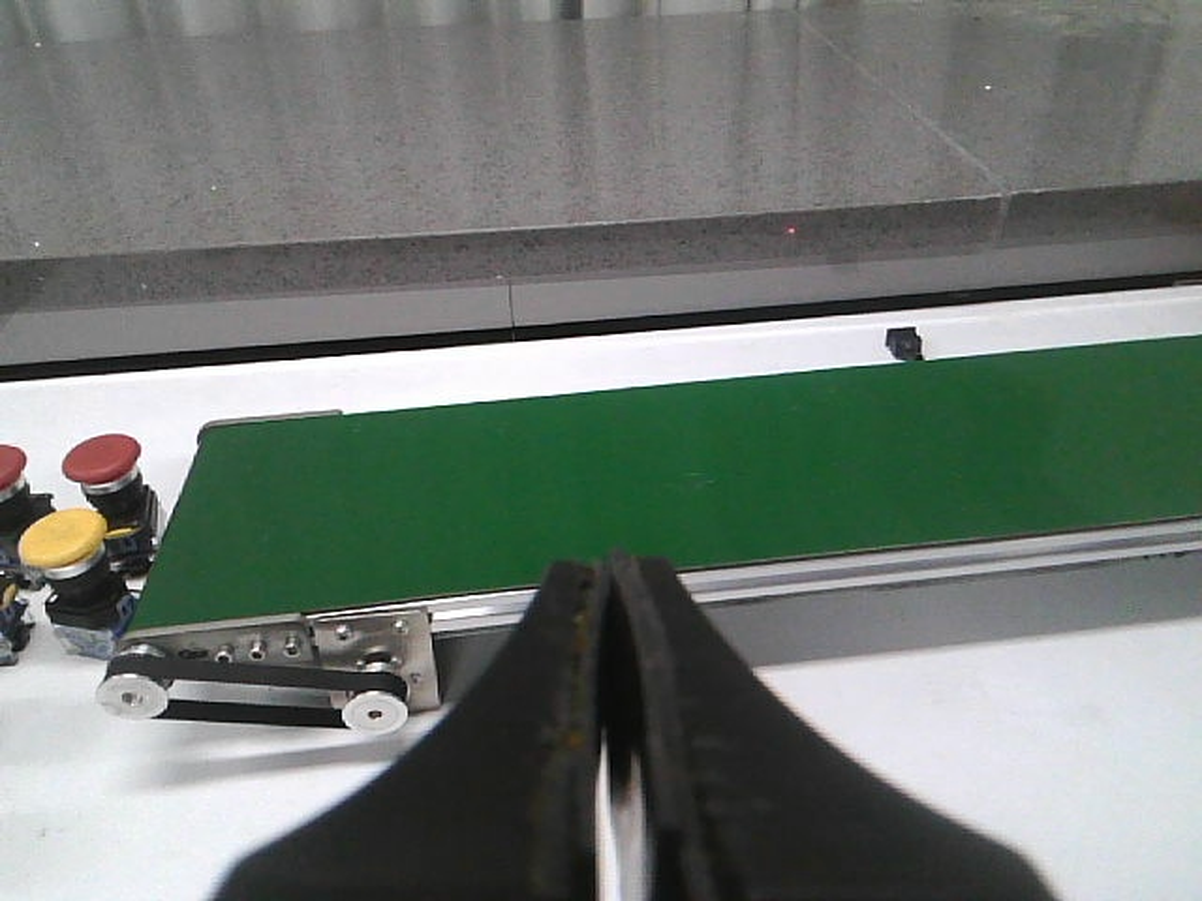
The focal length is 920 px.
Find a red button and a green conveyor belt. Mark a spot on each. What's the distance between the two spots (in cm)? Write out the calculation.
Red button: pixel (98, 460), depth ~ 48.5 cm
Green conveyor belt: pixel (331, 511), depth ~ 45.4 cm
Offset in the image plane ~ 13.2 cm
Depth offset = 48.5 - 45.4 = 3.1 cm
Straight-line distance = sqrt(offset in the image plane**2 + depth offset**2) = sqrt(13.2**2 + 3.1**2) = 13.6 cm
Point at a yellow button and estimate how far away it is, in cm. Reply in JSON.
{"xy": [64, 535], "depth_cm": 43.8}
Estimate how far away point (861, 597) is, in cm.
49.0
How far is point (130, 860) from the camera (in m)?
0.38
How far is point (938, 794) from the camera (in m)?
0.40
